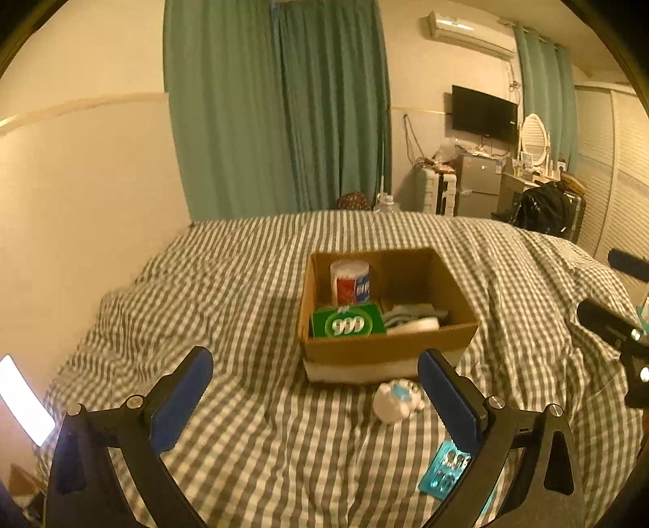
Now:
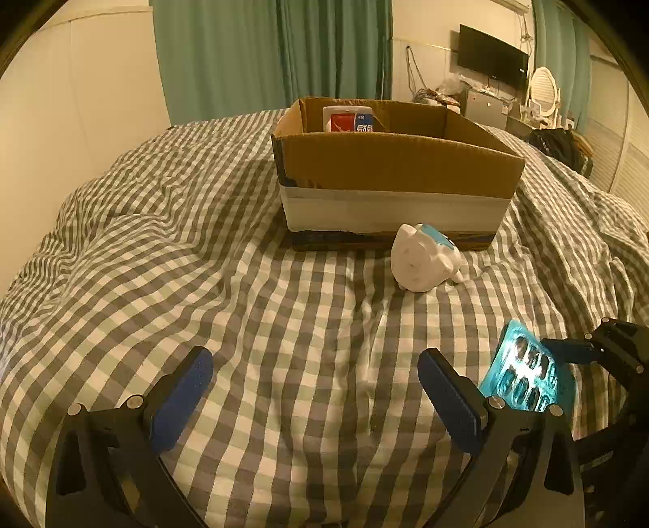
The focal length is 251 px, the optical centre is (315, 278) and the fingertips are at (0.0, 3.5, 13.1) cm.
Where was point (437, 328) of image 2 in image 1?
[397, 446]
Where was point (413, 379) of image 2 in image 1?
[379, 474]
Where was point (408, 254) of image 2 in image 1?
[382, 404]
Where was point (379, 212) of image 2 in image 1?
[368, 372]
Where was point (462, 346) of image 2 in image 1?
[411, 455]
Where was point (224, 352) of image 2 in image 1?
[279, 463]
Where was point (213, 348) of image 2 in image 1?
[272, 461]
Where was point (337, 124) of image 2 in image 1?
[341, 288]
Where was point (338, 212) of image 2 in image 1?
[341, 374]
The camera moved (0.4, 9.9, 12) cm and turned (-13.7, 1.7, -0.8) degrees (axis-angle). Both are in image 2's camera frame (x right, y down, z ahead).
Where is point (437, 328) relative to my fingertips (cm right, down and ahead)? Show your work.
Same point in image 1: (397, 446)
Lens distortion: too large to triangulate
Estimated depth ≈ 15.0 cm
Right of the camera ≈ 8.1 cm
Down from the camera ≈ 3.4 cm
From the fingertips = (right, down, depth) - fingertips = (8.1, 3.4, 15.0) - (0.0, 3.5, 13.1) = (8.1, -0.1, 1.9) cm
Would the fingertips close on that exact spot? no
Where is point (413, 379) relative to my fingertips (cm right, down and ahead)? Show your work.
Same point in image 1: (379, 474)
Lens distortion: too large to triangulate
Estimated depth ≈ 13.1 cm
Right of the camera ≈ 5.8 cm
Down from the camera ≈ 6.0 cm
From the fingertips = (right, down, depth) - fingertips = (5.8, 6.0, 13.1) - (0.0, 3.5, 13.1) = (5.8, 2.5, 0.0) cm
Would the fingertips close on that exact spot? no
